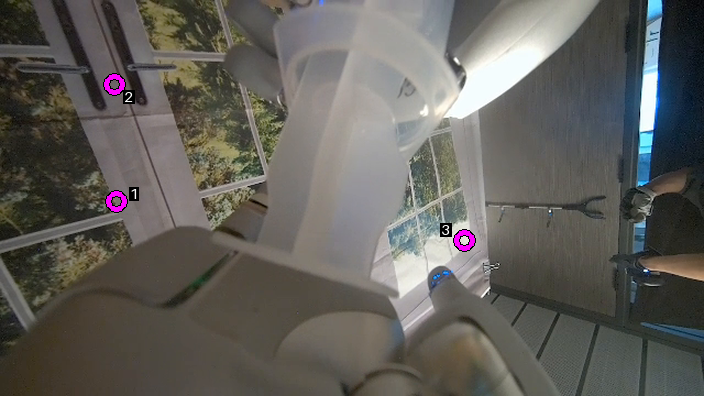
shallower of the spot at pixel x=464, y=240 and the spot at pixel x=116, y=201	spot at pixel x=116, y=201
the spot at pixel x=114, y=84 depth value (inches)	13
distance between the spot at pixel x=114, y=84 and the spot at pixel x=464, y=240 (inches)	38
